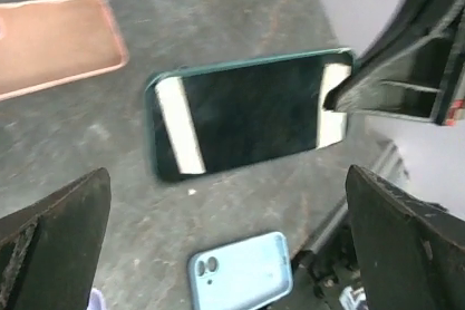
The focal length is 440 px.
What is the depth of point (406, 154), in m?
0.889
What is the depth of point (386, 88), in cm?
30.8
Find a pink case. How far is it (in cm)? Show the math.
Pixel: (32, 45)
Edge pixels: (24, 1), (47, 88)
Span in the image = sqrt((47 - 24)^2 + (88 - 1)^2) = 90 px
True span ≈ 8.0 cm
Distance = focal length * true span / span in the image = 440 * 8.0 / 90 = 39.1 cm
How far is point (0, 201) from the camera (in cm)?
33.4
